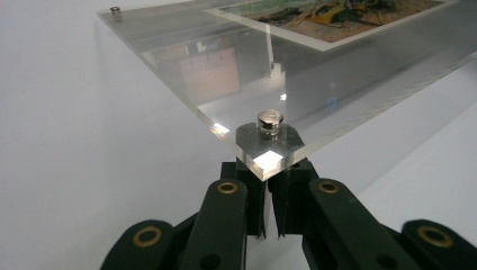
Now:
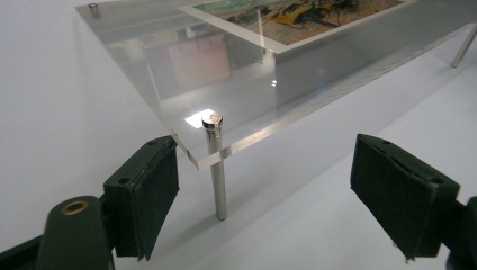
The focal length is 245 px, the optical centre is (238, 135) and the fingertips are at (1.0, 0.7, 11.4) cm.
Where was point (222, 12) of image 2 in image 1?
[250, 14]
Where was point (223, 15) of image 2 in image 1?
[252, 16]
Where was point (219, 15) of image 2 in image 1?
[248, 16]
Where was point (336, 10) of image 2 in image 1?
[373, 10]
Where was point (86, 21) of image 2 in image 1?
[110, 25]
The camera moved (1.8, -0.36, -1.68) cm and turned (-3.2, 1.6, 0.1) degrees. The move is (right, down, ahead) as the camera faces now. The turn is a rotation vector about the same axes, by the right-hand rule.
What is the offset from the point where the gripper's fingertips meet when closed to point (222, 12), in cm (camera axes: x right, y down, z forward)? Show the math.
Same point in image 1: (250, 14)
Lens distortion: small
Corrected for the turn = (250, 14) rotated by (3.2, -1.6, -0.1) degrees = (243, -3)
Parallax in x = 243 − 222 = 21 px
Pixels from centre = 243 − 238 = 5 px
Depth = (focal length × move right − pixels from centre × move ahead) ÷ parallax = (245 × 1.8 − 5 × (-1.68)) ÷ 21 = (441 − (-8.4)) ÷ 21 = 449.4 ÷ 21 = 21.4 cm
Right of the camera = (x − centre x) × depth ÷ focal length = (222 − 238) × 21.4 ÷ 245 = -1.4 cm
Down from the camera = (y − centre y) × depth ÷ focal length = (12 − 135) × 21.4 ÷ 245 = -10.7 cm
Offset = (right, down, depth) − fingertips = (-1.4, -10.7, 21.4) − (1.0, 0.7, 11.4) = (-2.4, -11.4, 10.0) cm
Would the fingertips close on that exact spot? no
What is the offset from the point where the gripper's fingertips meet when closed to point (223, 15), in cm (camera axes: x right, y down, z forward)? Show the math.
Same point in image 1: (252, 16)
Lens distortion: small
Corrected for the turn = (252, 16) rotated by (3.2, -1.6, -0.1) degrees = (245, -1)
Parallax in x = 245 − 223 = 22 px
Pixels from centre = 245 − 238 = 7 px
Depth = (focal length × move right − pixels from centre × move ahead) ÷ parallax = (245 × 1.8 − 7 × (-1.68)) ÷ 22 = (441 − (-11.76)) ÷ 22 = 452.76 ÷ 22 = 20.6 cm
Right of the camera = (x − centre x) × depth ÷ focal length = (223 − 238) × 20.6 ÷ 245 = -1.3 cm
Down from the camera = (y − centre y) × depth ÷ focal length = (15 − 135) × 20.6 ÷ 245 = -10.1 cm
Offset = (right, down, depth) − fingertips = (-1.3, -10.1, 20.6) − (1.0, 0.7, 11.4) = (-2.3, -10.8, 9.2) cm
Would the fingertips close on that exact spot? no
